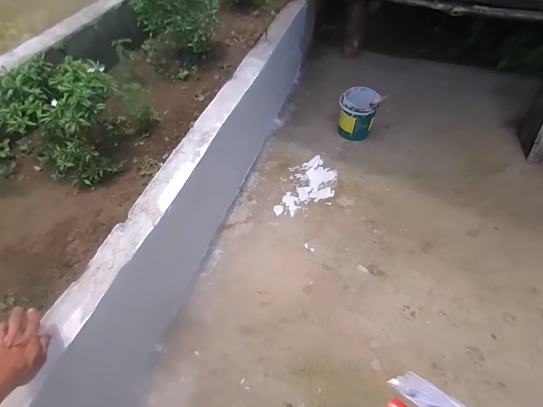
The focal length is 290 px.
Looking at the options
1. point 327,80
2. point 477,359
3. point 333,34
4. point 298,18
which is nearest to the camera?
point 477,359

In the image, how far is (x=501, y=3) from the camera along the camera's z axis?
57.54 inches

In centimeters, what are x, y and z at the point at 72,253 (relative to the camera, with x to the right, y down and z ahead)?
(-54.0, 13.6, 79.2)

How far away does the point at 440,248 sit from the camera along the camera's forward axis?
3.870 ft

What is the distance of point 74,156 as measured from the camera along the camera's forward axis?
85.6 centimetres

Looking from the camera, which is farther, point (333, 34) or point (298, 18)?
point (333, 34)

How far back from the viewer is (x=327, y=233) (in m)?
1.197

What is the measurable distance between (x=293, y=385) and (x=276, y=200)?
70.0 centimetres

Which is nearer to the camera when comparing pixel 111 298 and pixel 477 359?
pixel 111 298

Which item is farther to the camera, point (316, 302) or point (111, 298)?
point (316, 302)

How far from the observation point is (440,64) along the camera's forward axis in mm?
1904

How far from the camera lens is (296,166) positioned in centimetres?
141.8

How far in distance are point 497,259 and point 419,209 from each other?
1.116ft

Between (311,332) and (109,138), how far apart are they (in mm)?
966

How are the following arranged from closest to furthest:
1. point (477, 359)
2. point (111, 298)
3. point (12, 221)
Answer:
point (111, 298) → point (12, 221) → point (477, 359)

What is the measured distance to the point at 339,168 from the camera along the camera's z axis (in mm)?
1418

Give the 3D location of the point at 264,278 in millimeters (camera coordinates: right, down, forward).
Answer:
(-27, 283, 1096)

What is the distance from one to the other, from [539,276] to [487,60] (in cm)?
140.2

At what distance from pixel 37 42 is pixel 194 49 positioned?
545mm

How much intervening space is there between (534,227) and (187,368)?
4.774 ft

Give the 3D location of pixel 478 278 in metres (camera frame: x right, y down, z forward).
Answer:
(0.785, 0.284, 1.106)

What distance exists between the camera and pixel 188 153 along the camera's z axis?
935mm

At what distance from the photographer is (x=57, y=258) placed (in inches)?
30.81
